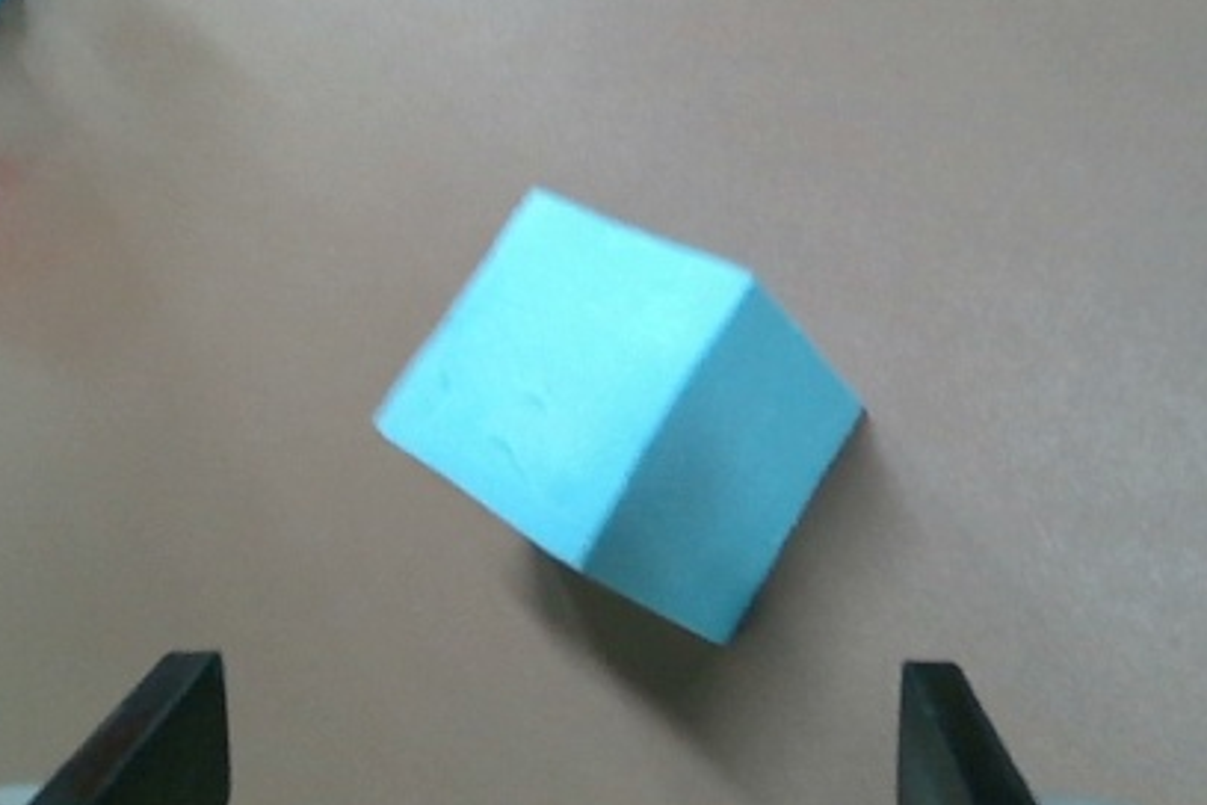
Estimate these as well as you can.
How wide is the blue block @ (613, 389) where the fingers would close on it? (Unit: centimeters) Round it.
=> 6
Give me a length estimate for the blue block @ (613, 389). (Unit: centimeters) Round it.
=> 8
